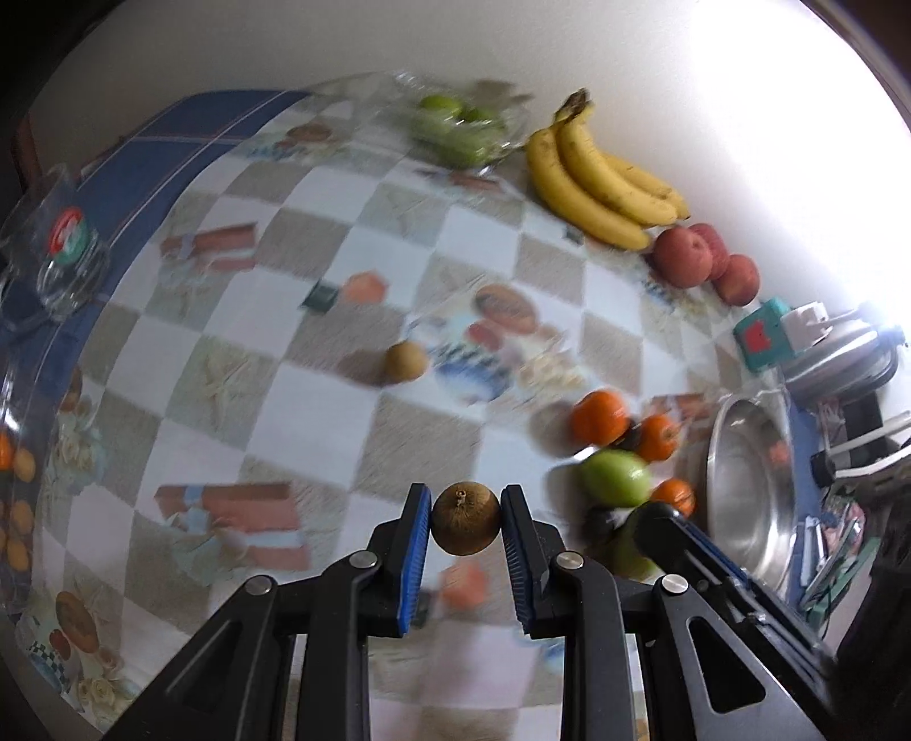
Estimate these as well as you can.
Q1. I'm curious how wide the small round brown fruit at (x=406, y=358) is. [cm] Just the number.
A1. 2.6

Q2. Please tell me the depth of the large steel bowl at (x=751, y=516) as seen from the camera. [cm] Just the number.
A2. 28.4

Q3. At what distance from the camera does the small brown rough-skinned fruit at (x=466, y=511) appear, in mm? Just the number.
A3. 112

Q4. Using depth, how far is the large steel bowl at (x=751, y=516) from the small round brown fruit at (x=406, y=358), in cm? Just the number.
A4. 40.7

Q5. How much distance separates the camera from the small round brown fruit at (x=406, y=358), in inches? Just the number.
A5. 7.8

